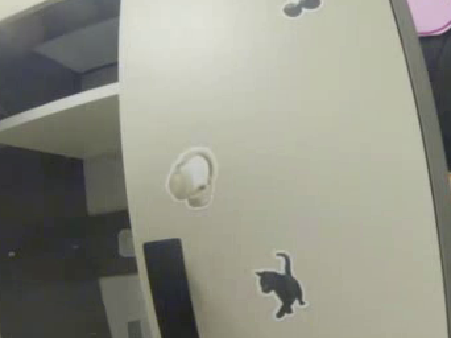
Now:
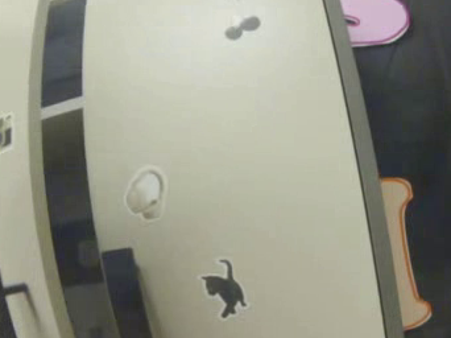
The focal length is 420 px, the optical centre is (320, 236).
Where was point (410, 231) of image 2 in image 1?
out of view
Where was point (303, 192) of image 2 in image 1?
[368, 181]
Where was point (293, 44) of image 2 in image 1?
[354, 26]
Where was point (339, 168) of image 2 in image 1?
[404, 155]
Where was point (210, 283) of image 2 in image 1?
[265, 279]
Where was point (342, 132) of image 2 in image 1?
[408, 120]
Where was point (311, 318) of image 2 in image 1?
[373, 316]
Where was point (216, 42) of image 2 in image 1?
[272, 24]
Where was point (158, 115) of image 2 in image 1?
[212, 98]
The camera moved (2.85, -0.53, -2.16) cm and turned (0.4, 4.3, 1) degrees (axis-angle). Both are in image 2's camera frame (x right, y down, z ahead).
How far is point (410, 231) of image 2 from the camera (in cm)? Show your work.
Match in image 1: out of view, so can't triangulate
Depth ≈ 73.8 cm
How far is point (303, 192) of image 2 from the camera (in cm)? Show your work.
Match in image 1: (368, 181)
Lens distortion: too large to triangulate
Depth ≈ 37.3 cm
